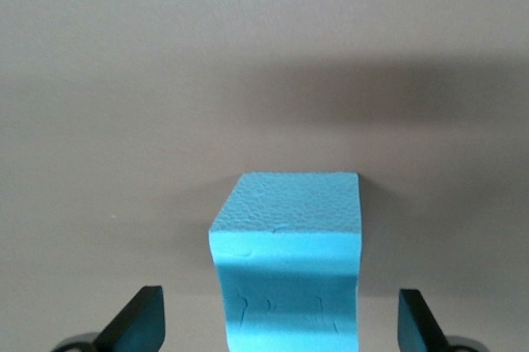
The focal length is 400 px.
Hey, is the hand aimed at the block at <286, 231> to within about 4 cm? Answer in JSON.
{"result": true}
